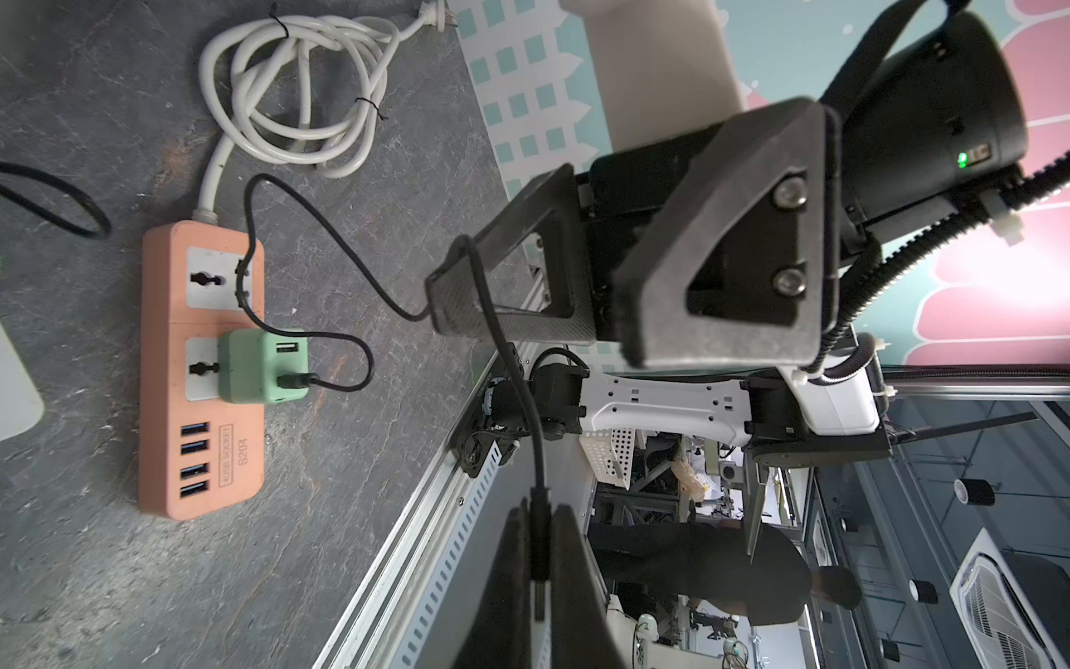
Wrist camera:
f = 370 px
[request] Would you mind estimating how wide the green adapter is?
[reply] About 2.0 in
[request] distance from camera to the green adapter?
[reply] About 8.1 in
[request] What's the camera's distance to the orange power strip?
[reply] About 8.4 in
